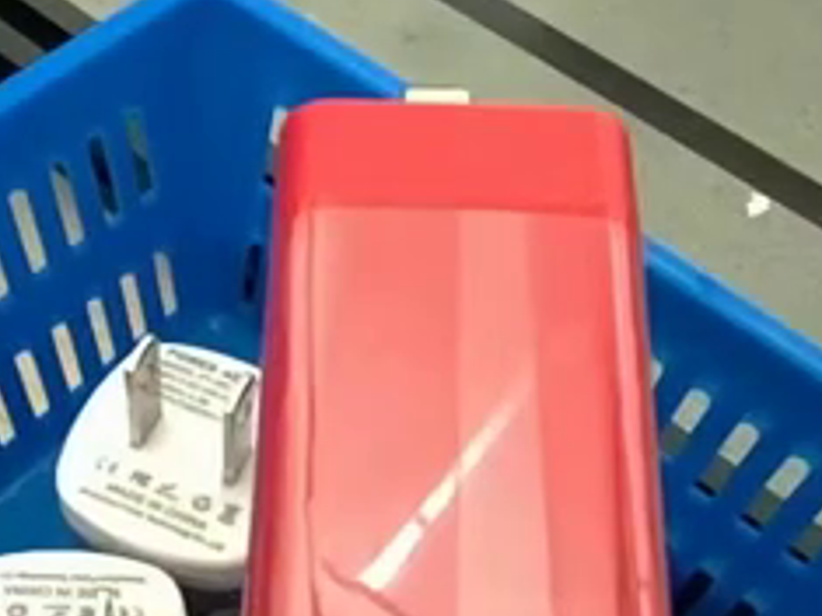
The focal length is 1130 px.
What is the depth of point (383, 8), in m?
1.57
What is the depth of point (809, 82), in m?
1.55
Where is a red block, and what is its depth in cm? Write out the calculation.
Position in the image: (456, 456)
Endpoints: (257, 504), (659, 514)
Span in the image = sqrt((659 - 257)^2 + (514 - 504)^2) = 402 px
Physical span ≈ 2.4 cm
Distance = focal length * physical span / span in the image = 1130 * 2.4 / 402 = 6.7 cm
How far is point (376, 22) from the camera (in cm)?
155.4
